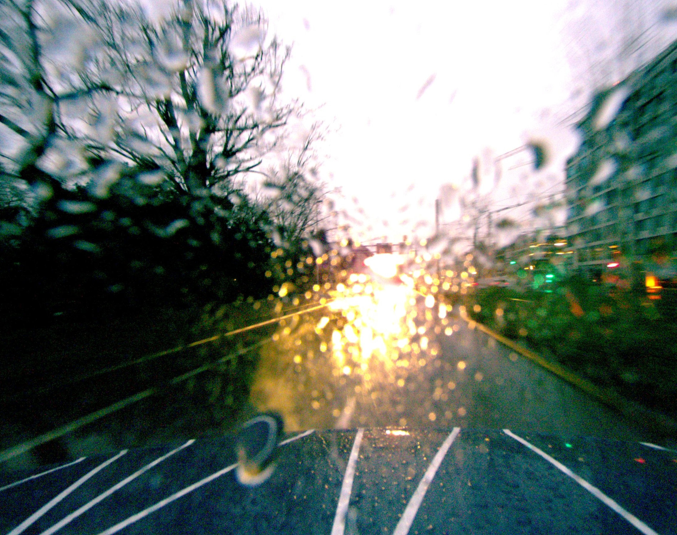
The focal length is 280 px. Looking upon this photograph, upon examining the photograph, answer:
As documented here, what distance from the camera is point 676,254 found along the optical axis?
110 feet

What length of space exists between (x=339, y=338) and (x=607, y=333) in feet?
28.2

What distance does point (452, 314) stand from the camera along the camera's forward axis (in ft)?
41.3

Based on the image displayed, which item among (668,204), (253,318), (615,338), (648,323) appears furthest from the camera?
(668,204)

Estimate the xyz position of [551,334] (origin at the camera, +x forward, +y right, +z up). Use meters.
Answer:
(6.87, 5.59, -1.75)

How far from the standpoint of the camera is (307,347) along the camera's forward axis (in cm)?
752

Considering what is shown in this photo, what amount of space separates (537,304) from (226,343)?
15.5 meters

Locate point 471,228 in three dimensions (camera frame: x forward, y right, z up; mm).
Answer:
(14265, 6891, 1997)

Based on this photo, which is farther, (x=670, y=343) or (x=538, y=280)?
(x=538, y=280)

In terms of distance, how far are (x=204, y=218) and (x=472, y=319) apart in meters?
11.8

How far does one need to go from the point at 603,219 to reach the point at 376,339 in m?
65.6

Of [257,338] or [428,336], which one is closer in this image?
[428,336]

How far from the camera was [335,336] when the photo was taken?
38.3 ft

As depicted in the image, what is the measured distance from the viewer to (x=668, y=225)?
34760mm

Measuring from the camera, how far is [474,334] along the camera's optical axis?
26.2 ft

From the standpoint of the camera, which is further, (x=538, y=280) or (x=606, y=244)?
(x=538, y=280)

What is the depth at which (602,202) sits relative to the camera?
165 ft

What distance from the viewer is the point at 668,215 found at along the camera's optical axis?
3481 cm

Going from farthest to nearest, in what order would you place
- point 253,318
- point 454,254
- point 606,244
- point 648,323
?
point 606,244, point 454,254, point 253,318, point 648,323

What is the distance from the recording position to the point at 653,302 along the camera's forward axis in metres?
14.4

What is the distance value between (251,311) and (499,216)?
1323cm

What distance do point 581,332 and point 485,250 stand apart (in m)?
8.08

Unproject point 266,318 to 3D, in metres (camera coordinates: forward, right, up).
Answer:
(13.89, -3.47, -2.49)
